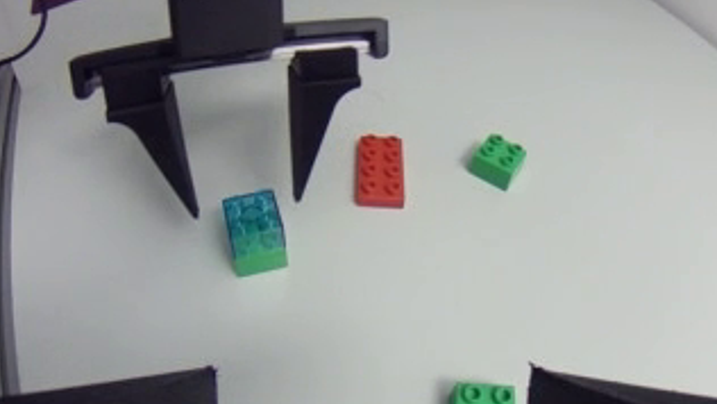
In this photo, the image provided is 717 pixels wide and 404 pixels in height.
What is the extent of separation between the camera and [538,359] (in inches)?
10.84

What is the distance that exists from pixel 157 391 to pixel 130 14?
22.61 inches

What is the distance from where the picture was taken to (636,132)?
1.413ft

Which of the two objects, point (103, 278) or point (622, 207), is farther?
point (622, 207)

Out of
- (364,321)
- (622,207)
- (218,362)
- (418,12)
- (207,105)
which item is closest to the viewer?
(218,362)

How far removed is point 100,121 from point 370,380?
315mm

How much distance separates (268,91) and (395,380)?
10.70 inches

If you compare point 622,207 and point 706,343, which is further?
point 622,207

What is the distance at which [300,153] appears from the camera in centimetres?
27.8

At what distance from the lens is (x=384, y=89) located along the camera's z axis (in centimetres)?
44.3

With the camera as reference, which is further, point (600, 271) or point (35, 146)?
point (35, 146)

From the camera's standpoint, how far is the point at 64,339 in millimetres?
268

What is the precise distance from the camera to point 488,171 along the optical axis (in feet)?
1.194

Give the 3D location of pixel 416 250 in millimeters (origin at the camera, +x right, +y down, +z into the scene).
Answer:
(37, 31, 325)

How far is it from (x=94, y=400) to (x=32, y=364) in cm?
25.1

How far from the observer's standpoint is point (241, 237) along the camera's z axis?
282 mm

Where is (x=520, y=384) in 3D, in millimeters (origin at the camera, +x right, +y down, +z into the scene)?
(90, 101, 265)

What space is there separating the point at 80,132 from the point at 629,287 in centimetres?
44.4

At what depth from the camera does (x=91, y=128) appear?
398 mm

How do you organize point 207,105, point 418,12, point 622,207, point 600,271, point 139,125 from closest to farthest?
point 139,125, point 600,271, point 622,207, point 207,105, point 418,12

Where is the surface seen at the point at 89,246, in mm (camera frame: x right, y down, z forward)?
(-182, 27, 316)

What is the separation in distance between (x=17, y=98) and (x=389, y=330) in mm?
411

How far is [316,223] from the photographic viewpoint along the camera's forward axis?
33.7 cm
